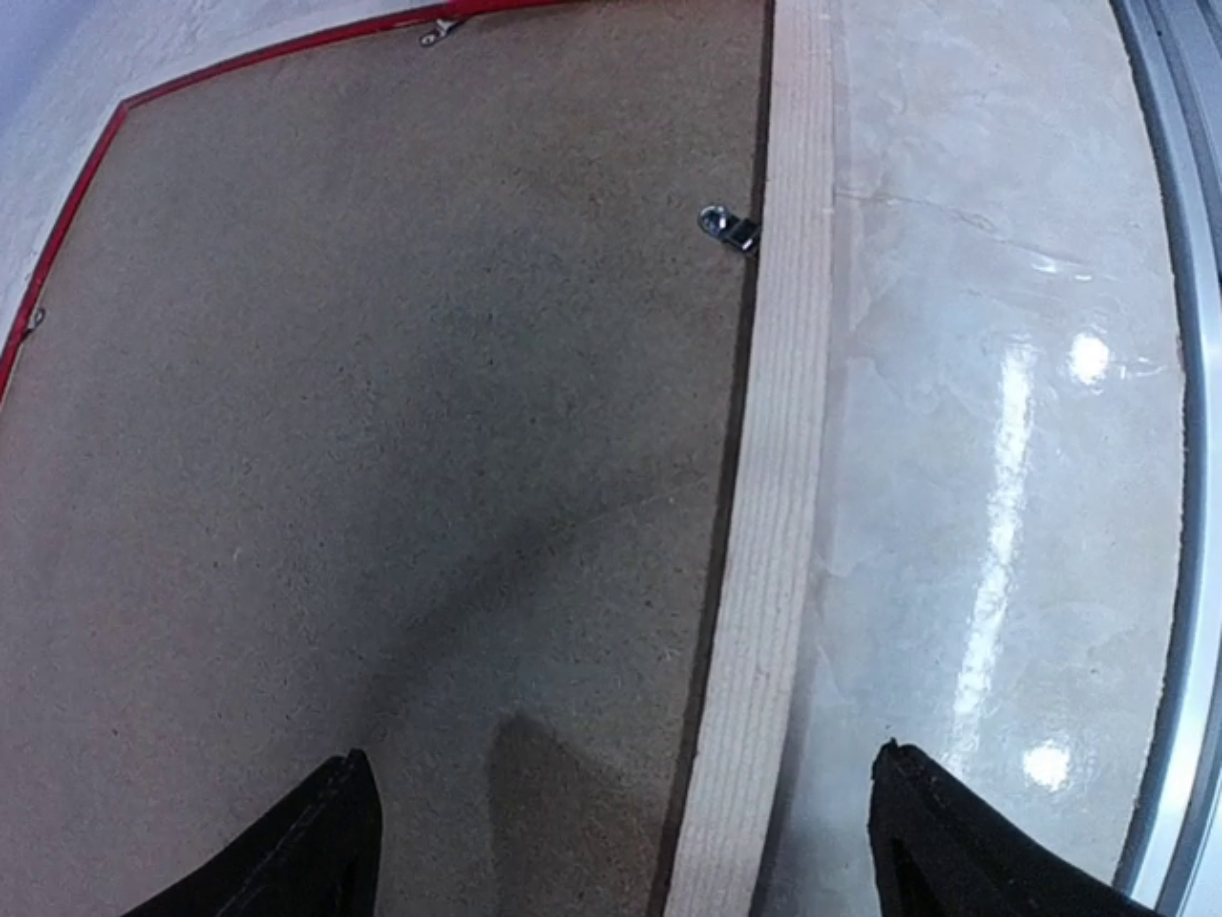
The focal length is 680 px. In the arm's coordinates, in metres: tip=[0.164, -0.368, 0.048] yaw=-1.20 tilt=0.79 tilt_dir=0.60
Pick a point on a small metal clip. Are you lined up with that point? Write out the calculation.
Small metal clip: at (736, 230)
Spot straight below the gripper: (658, 762)
Offset right in the picture ≈ 0.023 m
Offset up in the picture ≈ 0.118 m
Picture right, in the arm's axes = (cos(yaw), sin(yaw)) = (cos(-1.20), sin(-1.20)) = (0.362, -0.932)
Picture up, in the arm's axes = (-sin(yaw), cos(yaw)) = (0.932, 0.362)
Move = offset right × picture right + offset up × picture up = 0.023 × (0.362, -0.932) + 0.118 × (0.932, 0.362) = (0.118, 0.021) m
Target = tip + move = (0.164, -0.368) + (0.118, 0.021) = (0.282, -0.347) m
Length of the move = √(0.118² + 0.021²) = 0.120 m
Lined up (within 0.02 m)? 0.120 ≥ 0.02, so no
